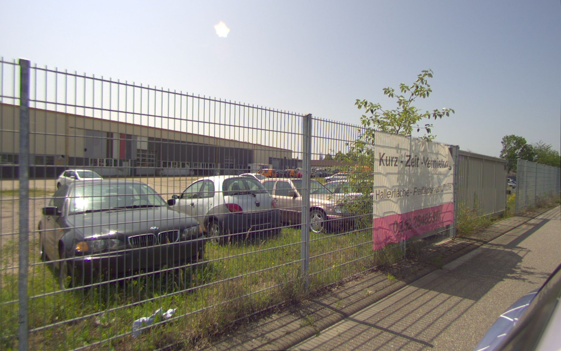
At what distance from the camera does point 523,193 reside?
11.4 meters

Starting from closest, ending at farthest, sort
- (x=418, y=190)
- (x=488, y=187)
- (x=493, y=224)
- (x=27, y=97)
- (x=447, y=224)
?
(x=27, y=97) < (x=418, y=190) < (x=447, y=224) < (x=493, y=224) < (x=488, y=187)

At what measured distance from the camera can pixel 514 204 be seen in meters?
11.9

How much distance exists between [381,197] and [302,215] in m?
3.15

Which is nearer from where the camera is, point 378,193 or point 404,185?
point 378,193

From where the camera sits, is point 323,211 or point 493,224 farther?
point 493,224

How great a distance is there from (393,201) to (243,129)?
303 centimetres

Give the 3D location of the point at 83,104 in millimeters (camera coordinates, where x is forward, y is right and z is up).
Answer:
(1962, -1306, 441)

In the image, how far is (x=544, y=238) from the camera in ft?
22.8

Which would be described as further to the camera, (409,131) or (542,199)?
(542,199)

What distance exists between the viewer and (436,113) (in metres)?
5.50

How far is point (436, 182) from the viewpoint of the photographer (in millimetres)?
5729

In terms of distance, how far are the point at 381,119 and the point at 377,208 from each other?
89.5 inches

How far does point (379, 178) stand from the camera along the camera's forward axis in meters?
4.38

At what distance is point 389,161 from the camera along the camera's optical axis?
457cm

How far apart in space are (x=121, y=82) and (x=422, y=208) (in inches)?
207

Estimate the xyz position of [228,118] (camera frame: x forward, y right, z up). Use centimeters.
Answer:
(269, -45, 48)

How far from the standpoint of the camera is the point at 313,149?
3.40m

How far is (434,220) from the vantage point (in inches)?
227

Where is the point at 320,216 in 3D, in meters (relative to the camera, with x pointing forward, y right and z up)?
(7.06, 1.08, -1.04)

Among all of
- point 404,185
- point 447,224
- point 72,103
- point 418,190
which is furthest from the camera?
point 447,224

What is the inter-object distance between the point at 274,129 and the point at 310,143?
564 mm

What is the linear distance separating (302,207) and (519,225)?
6697mm
